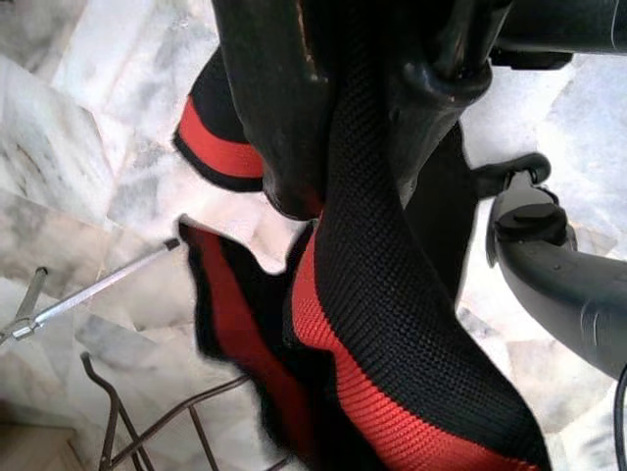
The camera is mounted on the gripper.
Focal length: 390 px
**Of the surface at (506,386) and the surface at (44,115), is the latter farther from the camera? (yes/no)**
Yes

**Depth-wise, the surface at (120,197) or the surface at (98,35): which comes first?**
The surface at (98,35)

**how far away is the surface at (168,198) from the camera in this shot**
94.8 centimetres

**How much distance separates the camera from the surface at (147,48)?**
81.0 centimetres

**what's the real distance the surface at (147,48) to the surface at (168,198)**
33.1 centimetres

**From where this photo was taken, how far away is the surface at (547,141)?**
74.3 centimetres

